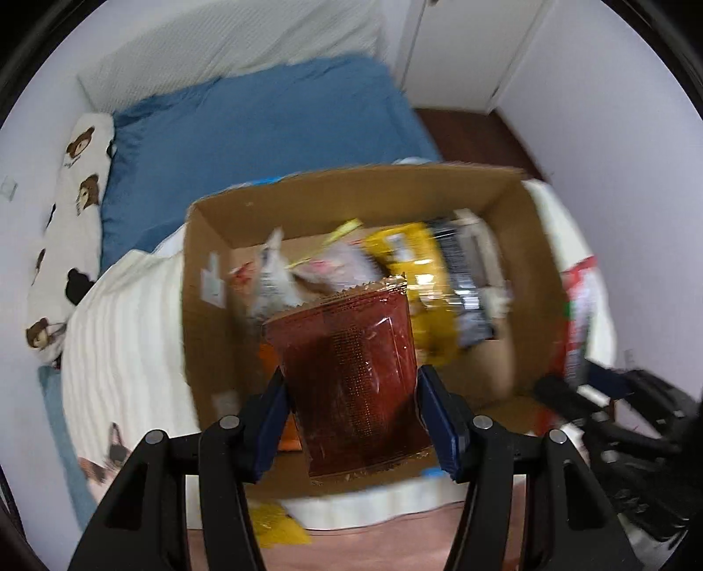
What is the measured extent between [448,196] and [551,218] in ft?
0.86

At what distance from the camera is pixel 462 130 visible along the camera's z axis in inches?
59.76

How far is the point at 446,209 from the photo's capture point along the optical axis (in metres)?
0.28

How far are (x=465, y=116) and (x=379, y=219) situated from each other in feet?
6.66

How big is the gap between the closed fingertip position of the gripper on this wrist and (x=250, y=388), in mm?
187

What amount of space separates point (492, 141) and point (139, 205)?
2129mm

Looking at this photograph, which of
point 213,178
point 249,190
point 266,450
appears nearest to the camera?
point 266,450

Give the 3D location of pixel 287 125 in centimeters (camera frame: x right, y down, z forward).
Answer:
(-22.5, -59.0, 75.9)

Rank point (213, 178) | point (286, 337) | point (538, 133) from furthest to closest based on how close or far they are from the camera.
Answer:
point (538, 133)
point (213, 178)
point (286, 337)

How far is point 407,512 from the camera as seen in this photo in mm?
250

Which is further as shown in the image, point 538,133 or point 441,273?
point 538,133

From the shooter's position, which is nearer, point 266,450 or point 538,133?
point 266,450

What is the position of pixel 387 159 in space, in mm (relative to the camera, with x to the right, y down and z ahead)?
(105, -428, 742)

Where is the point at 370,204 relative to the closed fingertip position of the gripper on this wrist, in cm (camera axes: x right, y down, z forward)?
(1.7, -13.0, 13.0)

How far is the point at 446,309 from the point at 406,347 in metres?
0.18

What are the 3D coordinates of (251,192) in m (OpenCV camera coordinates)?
(-0.090, -0.094, 0.212)

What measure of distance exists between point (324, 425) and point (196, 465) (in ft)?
0.18

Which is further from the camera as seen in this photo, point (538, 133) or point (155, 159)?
point (538, 133)

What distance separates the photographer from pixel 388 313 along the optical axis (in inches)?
3.92

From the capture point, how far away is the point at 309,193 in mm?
230

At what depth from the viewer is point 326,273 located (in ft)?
0.83

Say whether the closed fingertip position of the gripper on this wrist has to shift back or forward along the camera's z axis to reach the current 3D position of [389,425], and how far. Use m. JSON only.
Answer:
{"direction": "back", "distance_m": 0.030}

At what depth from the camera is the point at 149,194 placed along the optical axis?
0.68 meters

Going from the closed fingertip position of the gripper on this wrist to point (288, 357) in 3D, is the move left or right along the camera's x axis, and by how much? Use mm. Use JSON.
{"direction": "left", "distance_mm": 25}

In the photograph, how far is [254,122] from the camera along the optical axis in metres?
0.77

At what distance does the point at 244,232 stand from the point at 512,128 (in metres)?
2.23

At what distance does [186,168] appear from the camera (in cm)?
71.0
